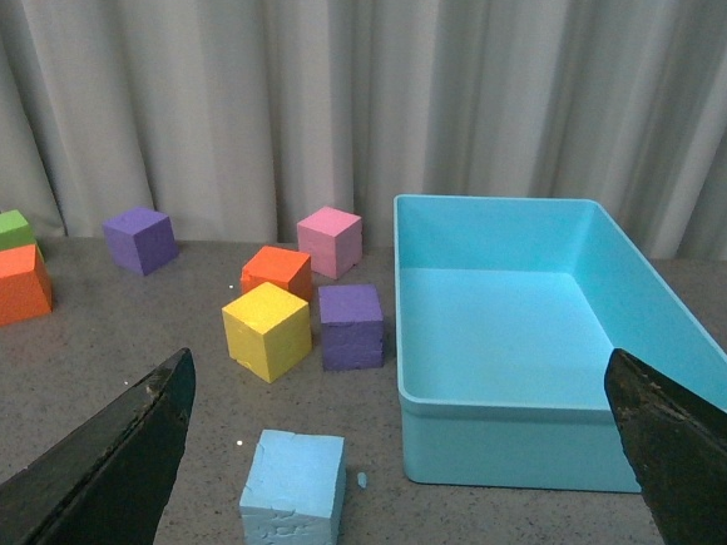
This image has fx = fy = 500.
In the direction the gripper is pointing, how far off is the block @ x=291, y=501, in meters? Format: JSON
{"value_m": 0.114}
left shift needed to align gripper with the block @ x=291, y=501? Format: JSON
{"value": true}
